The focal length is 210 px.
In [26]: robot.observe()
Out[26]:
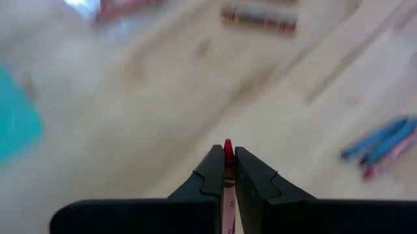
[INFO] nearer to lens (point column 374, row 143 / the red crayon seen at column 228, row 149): the red crayon seen at column 228, row 149
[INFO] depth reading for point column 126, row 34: 23 centimetres
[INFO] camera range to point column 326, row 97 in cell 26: 24 centimetres
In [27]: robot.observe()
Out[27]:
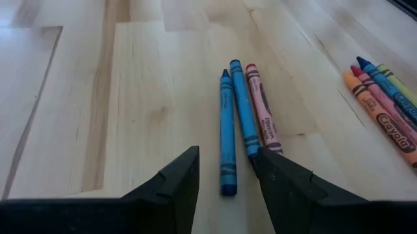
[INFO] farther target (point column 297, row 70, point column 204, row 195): point column 297, row 70
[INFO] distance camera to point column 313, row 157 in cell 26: 22 centimetres
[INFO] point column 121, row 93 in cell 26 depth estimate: 22 centimetres
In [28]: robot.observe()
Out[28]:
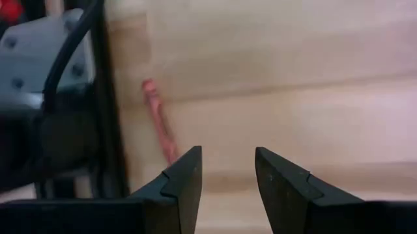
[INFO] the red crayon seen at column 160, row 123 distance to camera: 16 centimetres
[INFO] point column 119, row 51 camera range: 17 centimetres
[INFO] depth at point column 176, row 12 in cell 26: 25 centimetres
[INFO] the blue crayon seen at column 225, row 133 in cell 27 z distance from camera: 12 centimetres
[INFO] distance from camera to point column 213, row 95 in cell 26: 23 centimetres
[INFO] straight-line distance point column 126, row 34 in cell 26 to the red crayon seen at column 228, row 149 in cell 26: 20 centimetres
